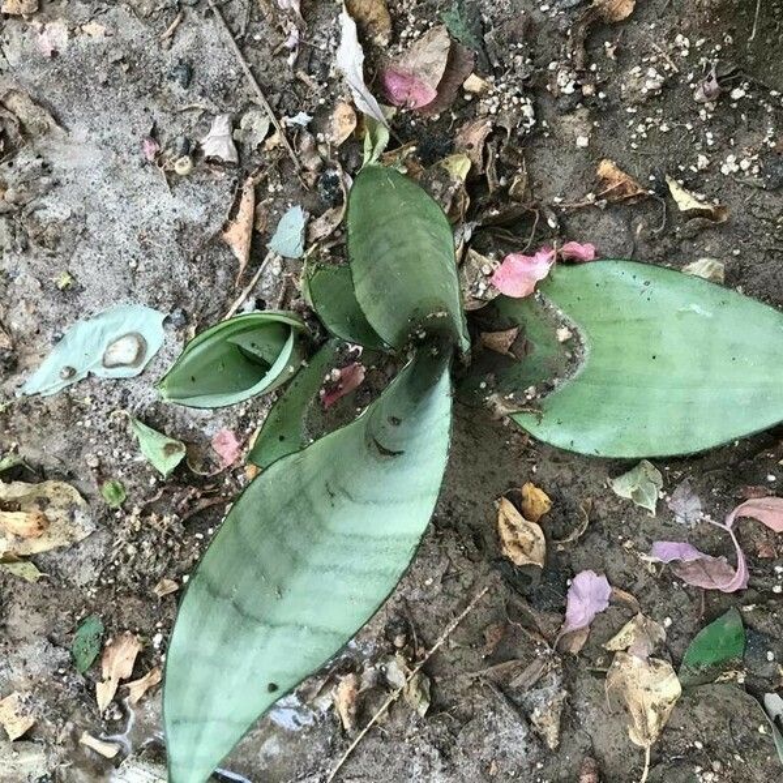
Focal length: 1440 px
The estimated length of the green leaf on ground at column 714, row 650 is 3.8 centimeters.
From the viewpoint of this photo, the dead leaf fragment at column 242, row 226 is 65.1 centimeters away.
Looking through the camera, the cracked dry leaf at column 644, row 694 is about 62.2 centimeters away.
